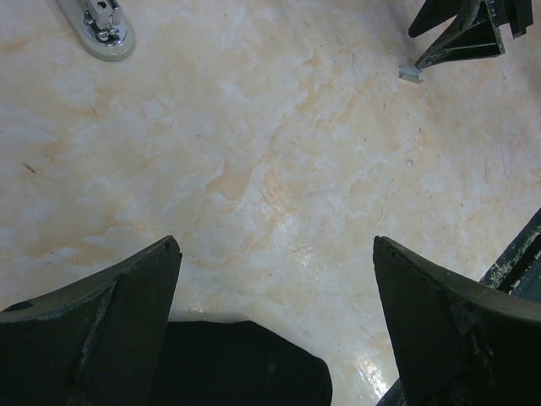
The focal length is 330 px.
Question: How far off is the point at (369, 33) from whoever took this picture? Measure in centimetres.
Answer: 35.0 centimetres

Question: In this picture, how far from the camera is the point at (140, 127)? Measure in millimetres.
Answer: 242 millimetres

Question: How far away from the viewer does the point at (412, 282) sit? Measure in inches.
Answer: 4.1 inches

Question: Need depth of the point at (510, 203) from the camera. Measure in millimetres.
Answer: 420 millimetres

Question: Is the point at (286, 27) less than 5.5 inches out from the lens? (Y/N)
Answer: N

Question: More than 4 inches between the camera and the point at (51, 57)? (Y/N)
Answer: Y

